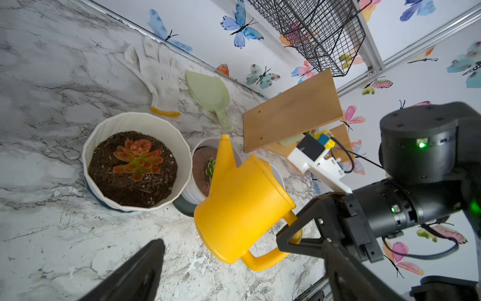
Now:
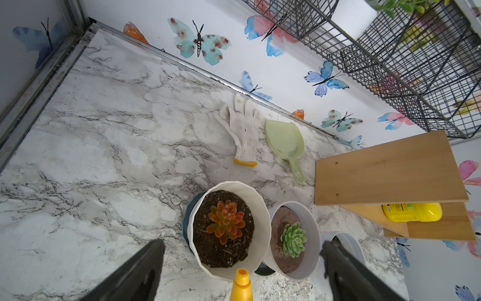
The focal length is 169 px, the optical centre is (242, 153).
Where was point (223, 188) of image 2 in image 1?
[132, 127]
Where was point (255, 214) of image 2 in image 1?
[176, 153]
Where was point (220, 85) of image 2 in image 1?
[121, 24]
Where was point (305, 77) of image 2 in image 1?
[222, 24]
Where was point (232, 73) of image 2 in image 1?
[137, 12]
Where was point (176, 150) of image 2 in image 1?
[62, 95]
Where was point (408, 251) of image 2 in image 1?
[319, 183]
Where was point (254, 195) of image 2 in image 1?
[170, 130]
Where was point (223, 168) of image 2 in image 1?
hidden
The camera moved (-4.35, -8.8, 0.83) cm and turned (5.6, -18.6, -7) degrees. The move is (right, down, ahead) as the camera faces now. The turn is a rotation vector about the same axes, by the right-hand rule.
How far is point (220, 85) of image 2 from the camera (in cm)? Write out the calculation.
Same point in image 1: (121, 24)
Lens distortion: small, but non-square pixels can throw off triangulation
Depth: about 50.7 cm
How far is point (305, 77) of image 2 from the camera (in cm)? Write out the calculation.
Same point in image 1: (222, 24)
Lens distortion: small, but non-square pixels can throw off triangulation
Depth: about 50.9 cm
